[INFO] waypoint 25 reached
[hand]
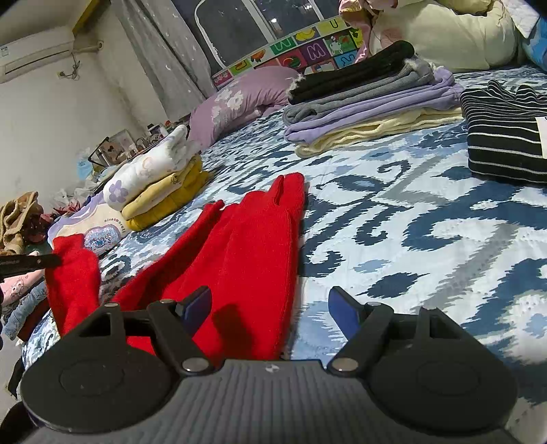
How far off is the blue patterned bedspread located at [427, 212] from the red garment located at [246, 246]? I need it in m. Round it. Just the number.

0.15

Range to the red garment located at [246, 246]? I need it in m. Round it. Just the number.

0.20

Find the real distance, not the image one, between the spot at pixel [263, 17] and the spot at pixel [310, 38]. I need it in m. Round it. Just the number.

0.37

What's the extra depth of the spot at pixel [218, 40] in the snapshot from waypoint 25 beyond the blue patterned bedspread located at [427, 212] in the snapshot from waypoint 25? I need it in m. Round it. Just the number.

1.26

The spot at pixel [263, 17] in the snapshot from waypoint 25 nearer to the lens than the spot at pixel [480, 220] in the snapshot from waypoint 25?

no

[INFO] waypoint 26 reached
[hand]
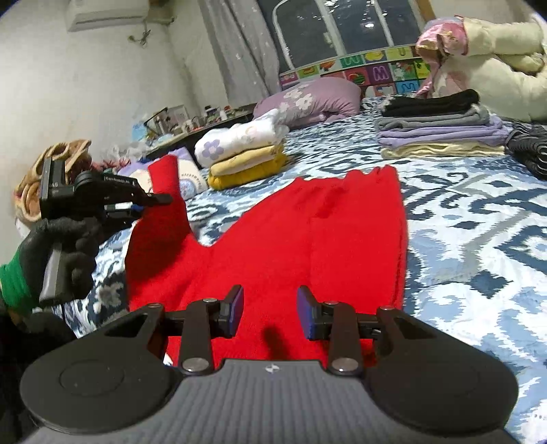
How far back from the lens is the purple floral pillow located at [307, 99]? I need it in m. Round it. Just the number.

1.23

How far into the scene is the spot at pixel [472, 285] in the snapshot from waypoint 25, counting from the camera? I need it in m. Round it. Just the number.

0.10

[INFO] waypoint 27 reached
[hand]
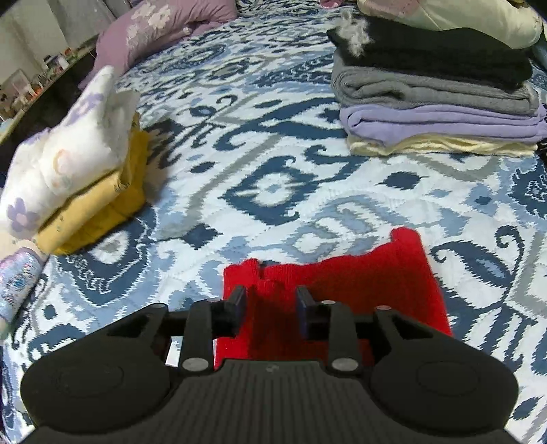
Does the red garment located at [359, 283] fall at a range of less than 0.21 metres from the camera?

yes

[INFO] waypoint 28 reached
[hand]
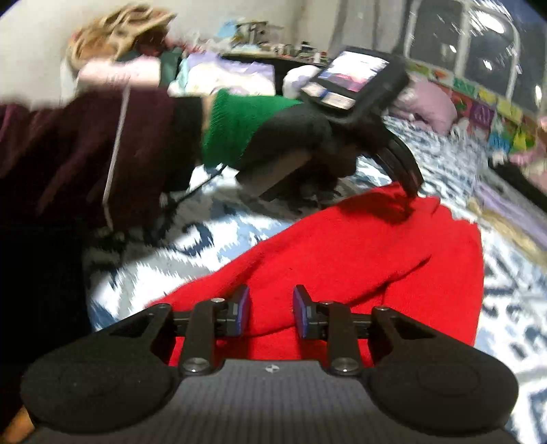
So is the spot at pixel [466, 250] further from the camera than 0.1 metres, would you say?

yes

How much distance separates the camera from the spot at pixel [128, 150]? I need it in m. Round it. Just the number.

0.15

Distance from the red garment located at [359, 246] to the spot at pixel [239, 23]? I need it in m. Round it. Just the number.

1.99

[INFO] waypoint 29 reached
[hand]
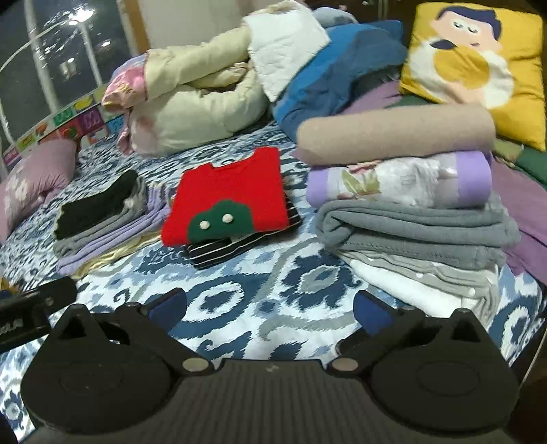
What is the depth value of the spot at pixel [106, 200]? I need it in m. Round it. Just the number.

0.41

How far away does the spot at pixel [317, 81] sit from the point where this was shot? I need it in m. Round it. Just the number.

0.59

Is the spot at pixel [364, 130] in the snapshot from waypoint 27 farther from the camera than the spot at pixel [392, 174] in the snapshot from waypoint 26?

no

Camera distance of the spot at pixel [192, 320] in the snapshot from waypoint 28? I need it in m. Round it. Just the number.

0.08

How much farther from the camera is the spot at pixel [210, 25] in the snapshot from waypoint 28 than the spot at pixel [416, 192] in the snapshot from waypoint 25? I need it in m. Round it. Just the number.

1.15

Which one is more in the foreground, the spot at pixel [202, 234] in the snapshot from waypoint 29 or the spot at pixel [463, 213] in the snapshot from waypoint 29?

spot at pixel [463, 213] in the snapshot from waypoint 29

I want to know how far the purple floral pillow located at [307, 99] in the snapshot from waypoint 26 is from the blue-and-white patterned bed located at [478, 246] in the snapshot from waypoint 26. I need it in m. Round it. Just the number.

1.27

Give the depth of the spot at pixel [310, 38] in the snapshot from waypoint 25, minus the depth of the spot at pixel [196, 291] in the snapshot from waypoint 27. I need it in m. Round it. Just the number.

1.05

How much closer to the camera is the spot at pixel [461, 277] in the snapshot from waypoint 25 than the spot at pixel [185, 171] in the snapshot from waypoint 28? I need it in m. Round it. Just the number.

0.09

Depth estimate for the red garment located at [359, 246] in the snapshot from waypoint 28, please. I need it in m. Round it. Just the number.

0.22

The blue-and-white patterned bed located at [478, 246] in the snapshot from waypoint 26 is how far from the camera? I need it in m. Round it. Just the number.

0.18

